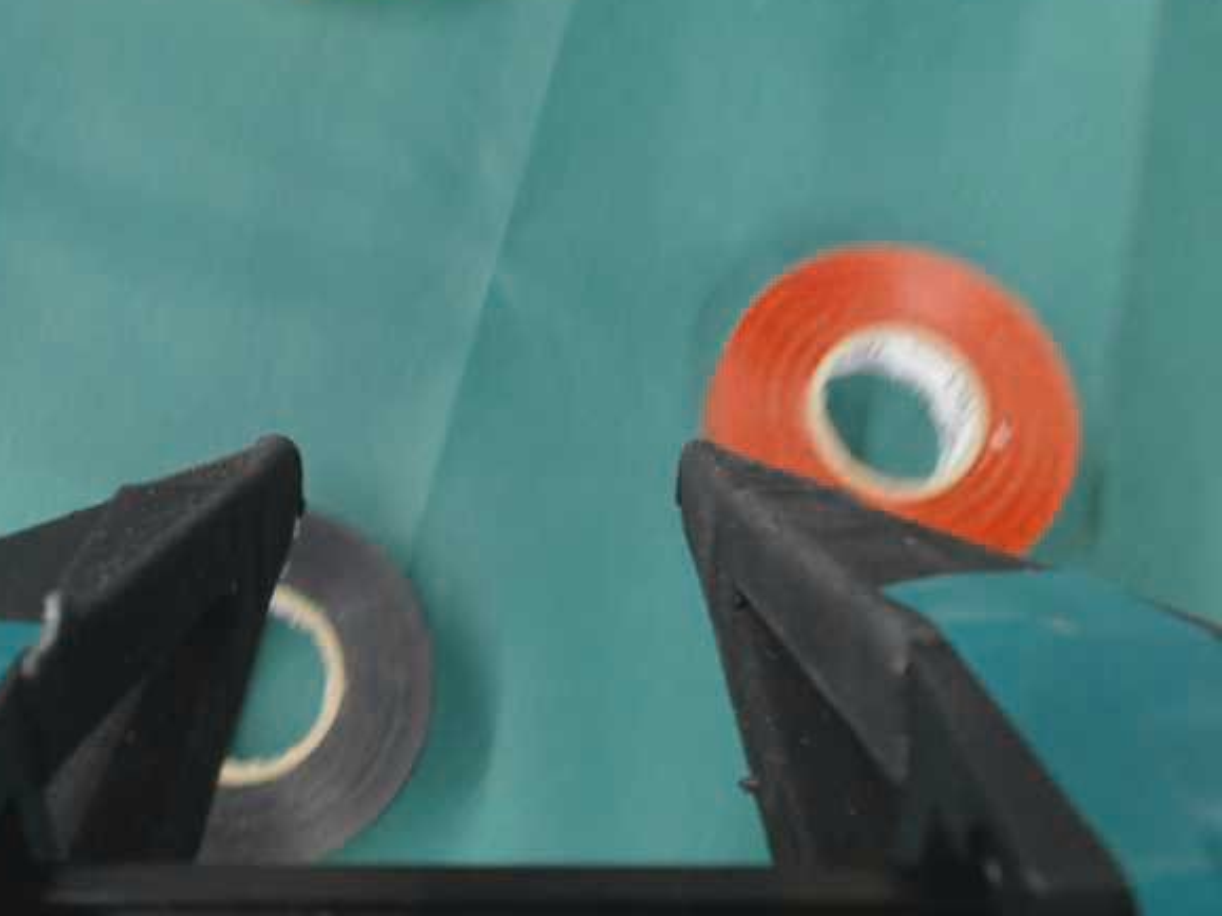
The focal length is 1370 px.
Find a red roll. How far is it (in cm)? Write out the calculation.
Pixel: (910, 315)
Edge pixels: (744, 318), (1076, 443)
Size in pixels = √((1076 - 744)² + (443 - 318)²) = 355 px
Real size ≈ 7.2 cm
Depth = focal length · real size / size in pixels = 1370 · 7.2 / 355 = 27.8 cm
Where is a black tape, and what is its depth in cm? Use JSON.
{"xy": [300, 815], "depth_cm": 25.1}
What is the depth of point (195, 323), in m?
0.296
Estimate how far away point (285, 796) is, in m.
0.252
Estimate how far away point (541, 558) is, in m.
0.286
